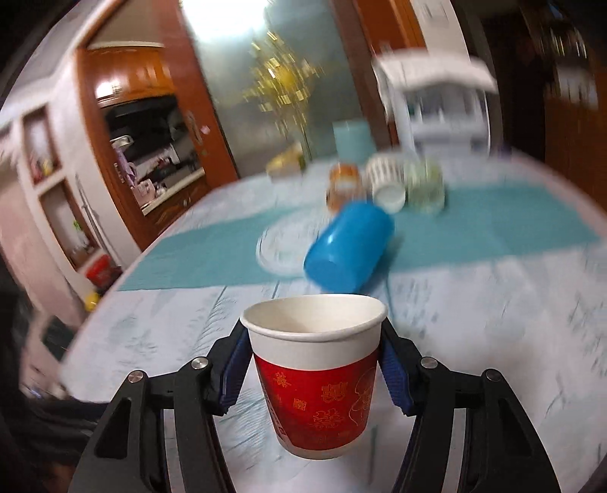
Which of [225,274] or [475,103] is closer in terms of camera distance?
[225,274]

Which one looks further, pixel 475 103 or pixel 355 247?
pixel 475 103

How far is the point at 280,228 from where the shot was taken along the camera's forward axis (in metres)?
0.433

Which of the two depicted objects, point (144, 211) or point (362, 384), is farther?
point (144, 211)

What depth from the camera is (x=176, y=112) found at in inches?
75.67

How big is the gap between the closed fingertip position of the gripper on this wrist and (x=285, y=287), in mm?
170

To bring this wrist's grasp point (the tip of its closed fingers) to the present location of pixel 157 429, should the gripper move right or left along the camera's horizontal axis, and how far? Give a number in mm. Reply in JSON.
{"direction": "left", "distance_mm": 54}

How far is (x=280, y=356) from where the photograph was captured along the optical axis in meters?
0.081

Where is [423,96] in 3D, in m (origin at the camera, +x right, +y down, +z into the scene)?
(0.294, -0.440, 0.455)

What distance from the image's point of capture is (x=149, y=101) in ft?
4.602

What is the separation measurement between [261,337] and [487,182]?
0.545m

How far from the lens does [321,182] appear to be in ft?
1.931

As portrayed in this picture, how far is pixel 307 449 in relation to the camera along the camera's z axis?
0.090m

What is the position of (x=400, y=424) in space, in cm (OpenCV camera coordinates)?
(6.6, 12.3, 13.4)

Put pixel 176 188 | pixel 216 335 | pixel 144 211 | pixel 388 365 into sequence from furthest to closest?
pixel 176 188
pixel 144 211
pixel 216 335
pixel 388 365

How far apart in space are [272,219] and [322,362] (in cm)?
42.4

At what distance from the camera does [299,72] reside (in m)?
0.661

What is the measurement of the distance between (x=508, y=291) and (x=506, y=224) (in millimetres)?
152

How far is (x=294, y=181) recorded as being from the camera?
654mm

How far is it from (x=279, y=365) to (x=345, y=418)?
0.041 metres

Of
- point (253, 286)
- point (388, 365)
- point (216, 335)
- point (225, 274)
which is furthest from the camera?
point (225, 274)

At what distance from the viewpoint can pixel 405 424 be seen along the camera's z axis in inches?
5.23

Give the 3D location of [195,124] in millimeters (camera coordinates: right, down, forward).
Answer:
(-516, -599, 797)

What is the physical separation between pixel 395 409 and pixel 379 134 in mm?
899

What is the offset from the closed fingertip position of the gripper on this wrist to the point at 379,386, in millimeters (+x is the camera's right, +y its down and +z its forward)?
(53, 66, 36)

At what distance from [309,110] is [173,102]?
2.202 metres

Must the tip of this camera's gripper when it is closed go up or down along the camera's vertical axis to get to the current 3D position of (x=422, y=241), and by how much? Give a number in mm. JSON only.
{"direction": "up", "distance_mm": 62}
